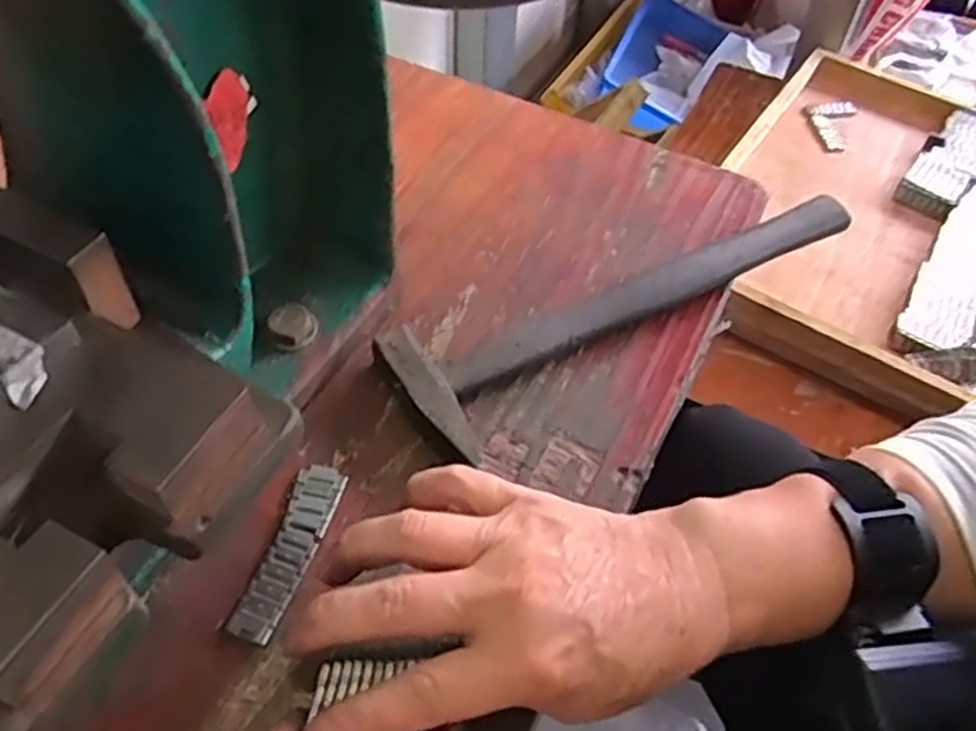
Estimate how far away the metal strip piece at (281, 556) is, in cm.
32.1
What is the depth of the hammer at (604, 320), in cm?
40.4
